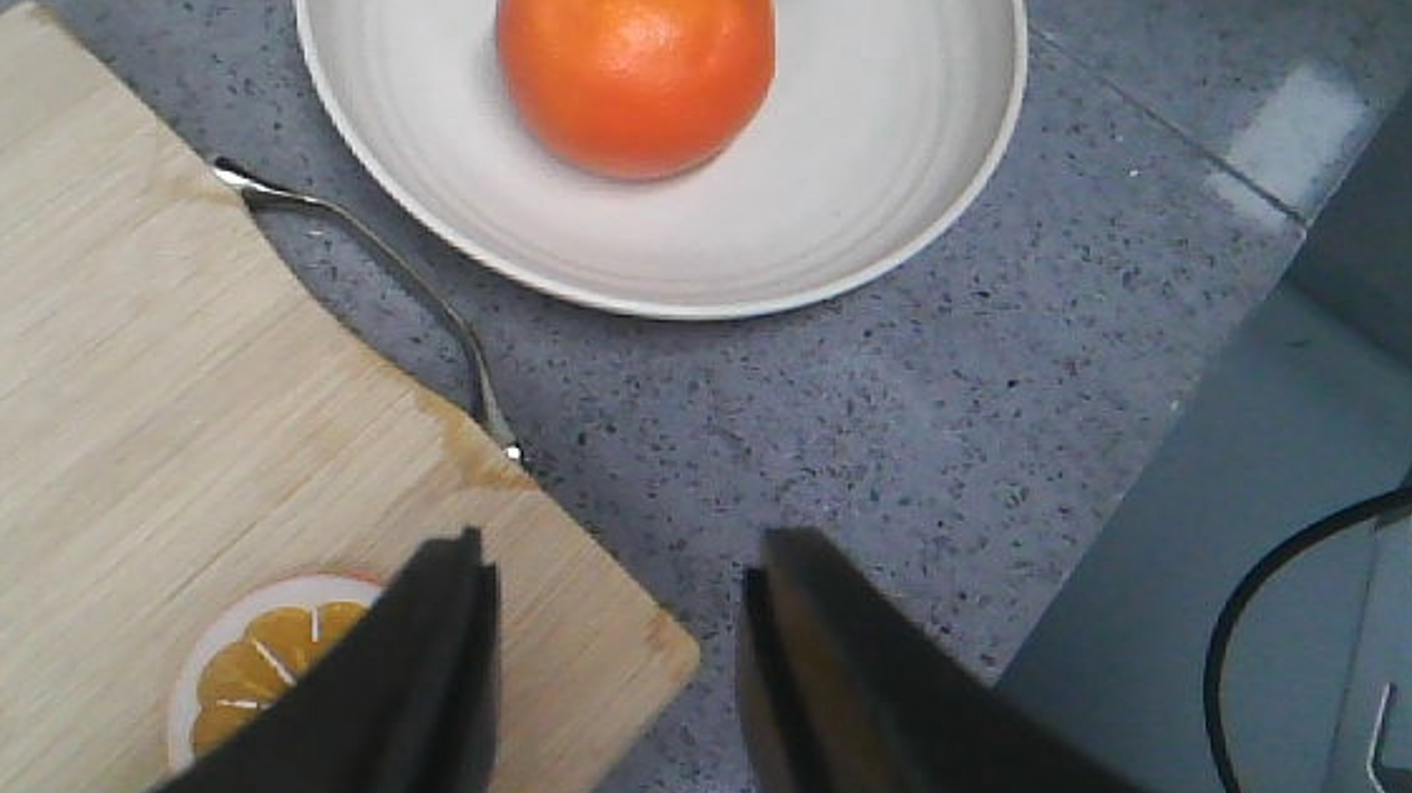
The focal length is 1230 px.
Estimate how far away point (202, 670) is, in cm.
25.5
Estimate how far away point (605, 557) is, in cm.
27.8
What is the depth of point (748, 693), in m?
0.119
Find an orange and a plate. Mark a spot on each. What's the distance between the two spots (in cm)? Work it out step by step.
Orange: at (633, 8), depth ≈ 29.4 cm
Plate: at (879, 134), depth ≈ 35.4 cm
Gap across the image ≈ 7.4 cm
Depth gap = 35.4 − 29.4 = 6.0 cm
Straight-line distance = √(gap across the image² + depth gap²) = √(7.4² + 6.0²) = 9.5 cm
